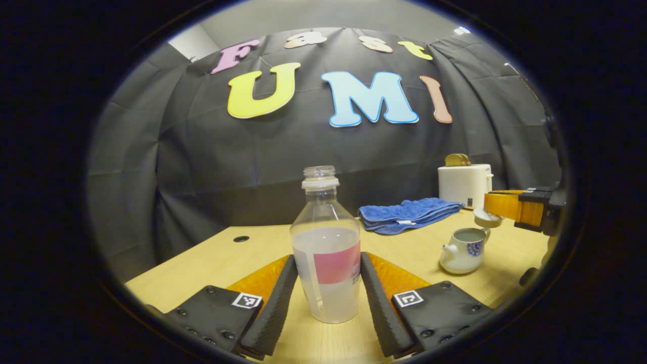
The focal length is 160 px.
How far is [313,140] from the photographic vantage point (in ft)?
1.820

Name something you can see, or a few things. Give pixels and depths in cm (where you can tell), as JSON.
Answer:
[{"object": "table", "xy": [223, 258], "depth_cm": 32.3}, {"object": "open teapot", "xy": [462, 250]}, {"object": "water bottle", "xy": [327, 252]}]

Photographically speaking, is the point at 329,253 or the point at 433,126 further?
the point at 433,126

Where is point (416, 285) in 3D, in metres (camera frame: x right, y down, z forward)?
(0.059, 0.072, 0.070)

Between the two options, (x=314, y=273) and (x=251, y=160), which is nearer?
(x=314, y=273)

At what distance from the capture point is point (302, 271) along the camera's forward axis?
0.114 meters

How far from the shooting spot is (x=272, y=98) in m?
0.539

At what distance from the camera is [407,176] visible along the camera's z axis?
57.5cm

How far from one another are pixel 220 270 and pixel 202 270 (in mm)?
51

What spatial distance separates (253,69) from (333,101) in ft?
1.489

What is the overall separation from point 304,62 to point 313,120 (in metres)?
0.364

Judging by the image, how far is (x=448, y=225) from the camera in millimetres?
350

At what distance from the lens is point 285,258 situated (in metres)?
0.128

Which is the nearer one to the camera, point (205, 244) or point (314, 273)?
point (314, 273)

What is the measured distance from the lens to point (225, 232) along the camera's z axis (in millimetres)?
537

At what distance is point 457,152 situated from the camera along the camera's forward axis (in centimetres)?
58.3

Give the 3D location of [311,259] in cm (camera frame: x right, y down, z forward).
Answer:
(-0.9, 6.2, 10.7)

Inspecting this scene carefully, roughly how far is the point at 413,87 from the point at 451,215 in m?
0.664
